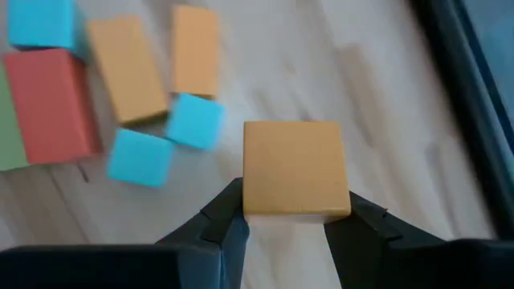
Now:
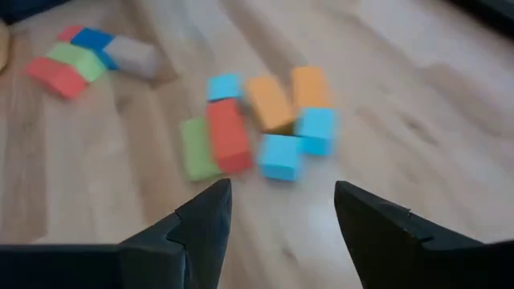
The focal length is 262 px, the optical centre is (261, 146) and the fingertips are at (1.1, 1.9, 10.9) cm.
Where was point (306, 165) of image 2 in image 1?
[177, 162]
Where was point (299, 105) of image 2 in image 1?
[176, 79]
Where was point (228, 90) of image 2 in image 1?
[55, 33]
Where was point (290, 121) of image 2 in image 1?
[159, 113]
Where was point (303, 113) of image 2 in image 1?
[176, 101]
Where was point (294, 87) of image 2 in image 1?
[174, 35]
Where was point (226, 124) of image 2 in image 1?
[52, 103]
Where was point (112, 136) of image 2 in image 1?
out of view
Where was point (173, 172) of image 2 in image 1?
out of view
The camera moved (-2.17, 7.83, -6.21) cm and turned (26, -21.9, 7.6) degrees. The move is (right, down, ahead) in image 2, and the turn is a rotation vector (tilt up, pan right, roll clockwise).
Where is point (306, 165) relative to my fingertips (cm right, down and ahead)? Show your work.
In image 1: (177, 162)
Lens distortion: small
Corrected for the turn = (177, 162) rotated by (-26, 21.9, -7.6) degrees = (289, 297)
Shift in y = 297 - 165 = 132 px
Pixels from centre = 297 - 146 = 151 px
Depth = (focal length · move down - pixels from centre · move ahead) / shift = (262 · 7.83 - 151 · (-6.21)) / 132 = (2051.46 - (-937.71)) / 132 = 2989.17 / 132 = 22.6 cm
Right of the camera = (x - centre x) · depth / focal length = (306 - 261) · 22.6 / 262 = 3.9 cm
Down from the camera = (y - centre y) · depth / focal length = (165 - 146) · 22.6 / 262 = 1.6 cm
From the fingertips = (right, down, depth) - fingertips = (3.9, 1.6, 22.6) - (1.1, 1.9, 10.9) = (2.8, -0.3, 11.7) cm
Between the fingers? no
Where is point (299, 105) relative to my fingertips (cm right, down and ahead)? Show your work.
In image 1: (176, 79)
Lens distortion: small
Corrected for the turn = (176, 79) rotated by (-26, 21.9, -7.6) degrees = (281, 206)
Shift in y = 206 - 105 = 101 px
Pixels from centre = 206 - 146 = 60 px
Depth = (focal length · move down - pixels from centre · move ahead) / shift = (262 · 7.83 - 60 · (-6.21)) / 101 = (2051.46 - (-372.6)) / 101 = 2424.06 / 101 = 24.0 cm
Right of the camera = (x - centre x) · depth / focal length = (299 - 261) · 24.0 / 262 = 3.5 cm
Down from the camera = (y - centre y) · depth / focal length = (105 - 146) · 24.0 / 262 = -3.8 cm
From the fingertips = (right, down, depth) - fingertips = (3.5, -3.8, 24.0) - (1.1, 1.9, 10.9) = (2.4, -5.7, 13.1) cm
Between the fingers? no
